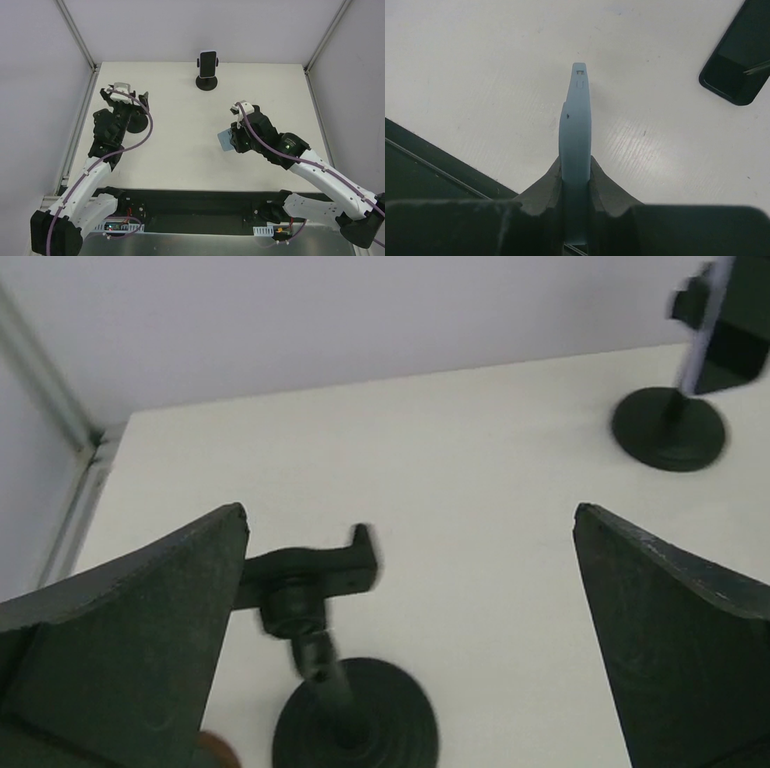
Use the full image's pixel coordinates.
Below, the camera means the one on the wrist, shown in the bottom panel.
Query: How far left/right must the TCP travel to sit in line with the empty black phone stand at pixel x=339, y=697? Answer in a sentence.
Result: The sideways correction needed to align the end effector with the empty black phone stand at pixel x=339, y=697 is 0.040 m left.
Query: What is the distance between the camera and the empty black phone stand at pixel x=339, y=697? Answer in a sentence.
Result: In camera coordinates, the empty black phone stand at pixel x=339, y=697 has a depth of 0.295 m.
